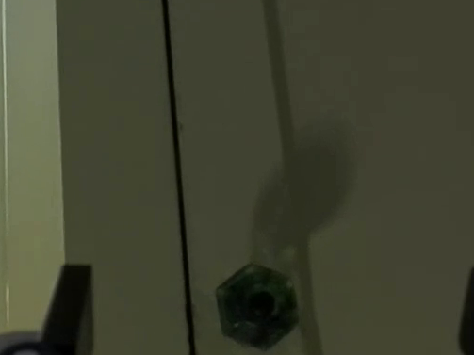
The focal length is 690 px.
**Question:** how far away is the knob at pixel (257, 306) from the camera in this shot
**Answer:** The depth of the knob at pixel (257, 306) is 23 cm.

**Question:** Width of the knob at pixel (257, 306) please.
**Answer:** The span of the knob at pixel (257, 306) from edge to edge is 3 cm.

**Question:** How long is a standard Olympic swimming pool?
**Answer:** A standard Olympic swimming pool is 50 metres long.

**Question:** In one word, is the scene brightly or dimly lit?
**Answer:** Dimly

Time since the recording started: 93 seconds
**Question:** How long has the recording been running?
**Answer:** It has been running for 93 seconds.

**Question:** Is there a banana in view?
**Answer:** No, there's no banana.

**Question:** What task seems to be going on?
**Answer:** Reaching to open a cabinet or door

